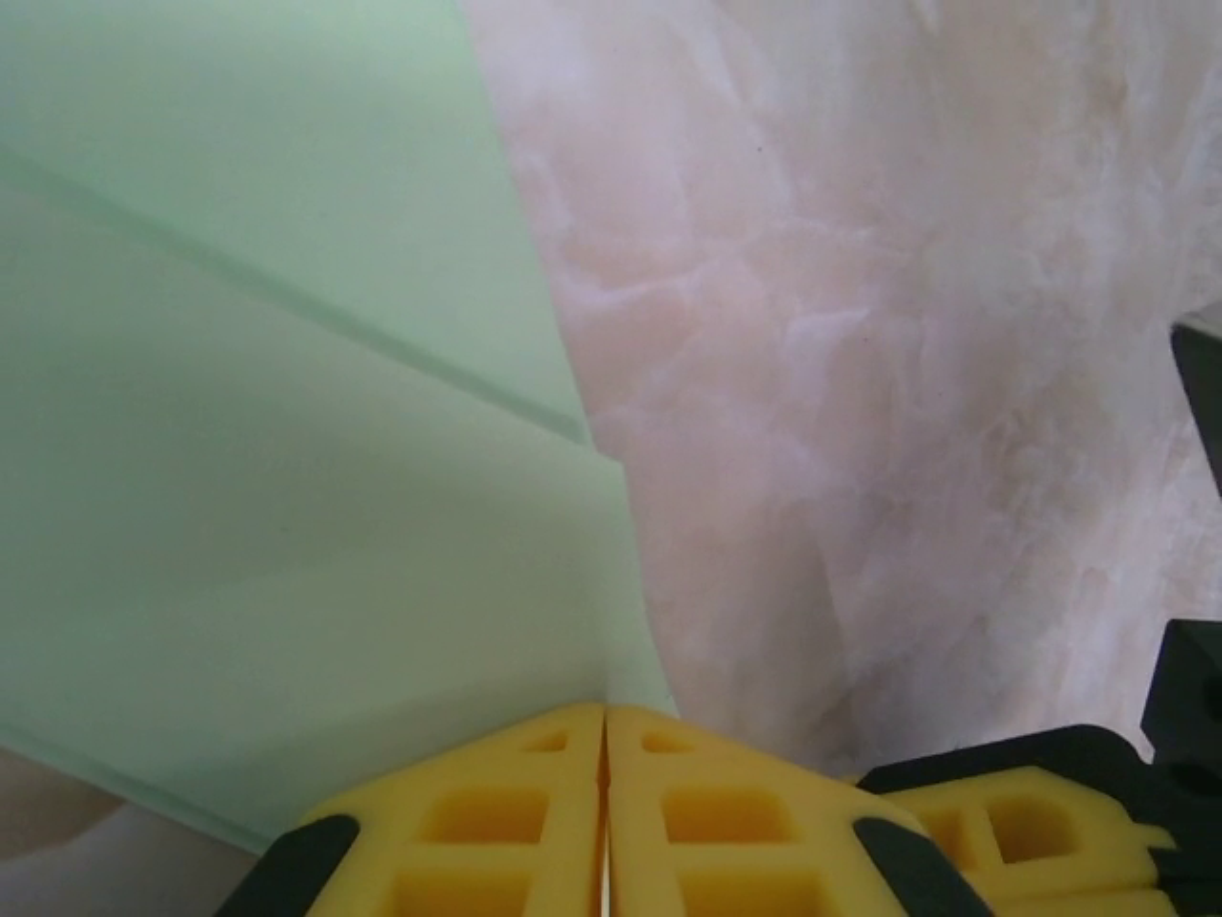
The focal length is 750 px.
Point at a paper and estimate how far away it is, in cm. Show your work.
Location: (298, 568)
Edge pixels: (156, 808), (377, 355)
Size in the image = sqrt((377 - 156)**2 + (808 - 355)**2) = 504 px
Actual size ~ 4.6 cm
Distance = focal length * actual size / size in the image = 750 * 4.6 / 504 = 6.8 cm
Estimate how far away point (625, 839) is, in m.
0.061
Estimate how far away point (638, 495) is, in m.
0.096
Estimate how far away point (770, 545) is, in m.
0.114
